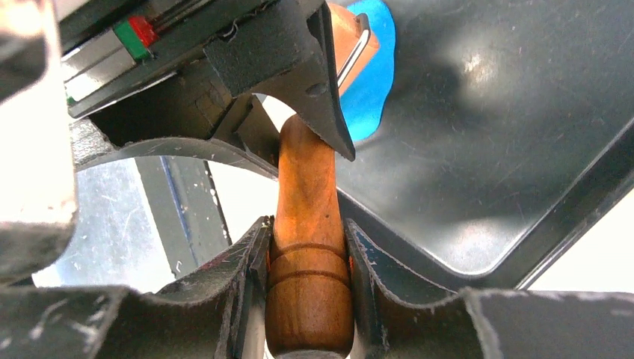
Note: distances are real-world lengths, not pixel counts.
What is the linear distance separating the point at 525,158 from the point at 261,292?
187 millimetres

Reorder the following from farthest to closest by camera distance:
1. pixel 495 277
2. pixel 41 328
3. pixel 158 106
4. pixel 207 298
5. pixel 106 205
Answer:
pixel 106 205 > pixel 495 277 > pixel 158 106 > pixel 207 298 > pixel 41 328

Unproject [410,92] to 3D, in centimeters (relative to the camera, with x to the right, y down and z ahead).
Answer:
(6.7, -6.4, 23.2)

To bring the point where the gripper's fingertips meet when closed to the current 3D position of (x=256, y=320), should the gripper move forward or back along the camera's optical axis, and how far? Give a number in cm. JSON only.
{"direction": "back", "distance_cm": 4.3}

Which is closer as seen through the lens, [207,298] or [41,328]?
[41,328]

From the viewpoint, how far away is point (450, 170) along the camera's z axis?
229 mm

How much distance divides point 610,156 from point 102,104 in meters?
0.24

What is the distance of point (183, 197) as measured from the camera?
0.38 m

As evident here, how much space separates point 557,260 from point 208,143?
0.663 ft

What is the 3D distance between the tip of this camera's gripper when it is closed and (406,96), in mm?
137

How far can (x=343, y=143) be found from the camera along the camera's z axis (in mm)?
154

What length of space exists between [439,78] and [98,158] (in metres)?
0.21

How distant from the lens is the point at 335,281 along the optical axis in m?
0.10

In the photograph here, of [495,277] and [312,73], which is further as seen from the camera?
[495,277]

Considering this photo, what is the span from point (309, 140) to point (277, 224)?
1.73 inches

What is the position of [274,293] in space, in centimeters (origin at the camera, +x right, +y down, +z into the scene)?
(-1.4, 3.6, 10.3)

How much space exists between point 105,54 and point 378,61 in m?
0.20

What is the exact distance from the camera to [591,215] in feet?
0.57

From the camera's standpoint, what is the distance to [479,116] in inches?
8.39

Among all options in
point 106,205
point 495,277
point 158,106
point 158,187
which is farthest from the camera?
point 106,205

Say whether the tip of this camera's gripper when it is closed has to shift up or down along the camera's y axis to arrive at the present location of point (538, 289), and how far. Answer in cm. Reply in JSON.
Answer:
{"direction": "down", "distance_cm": 5.2}

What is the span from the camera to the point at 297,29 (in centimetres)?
6.6

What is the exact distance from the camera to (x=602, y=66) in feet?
0.59

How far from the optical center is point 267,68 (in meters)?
0.07

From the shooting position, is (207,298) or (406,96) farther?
(406,96)

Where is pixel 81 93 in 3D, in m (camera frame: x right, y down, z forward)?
(-0.055, -0.021, 0.075)

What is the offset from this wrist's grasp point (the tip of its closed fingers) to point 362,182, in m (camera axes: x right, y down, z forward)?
(0.041, -0.020, 0.115)
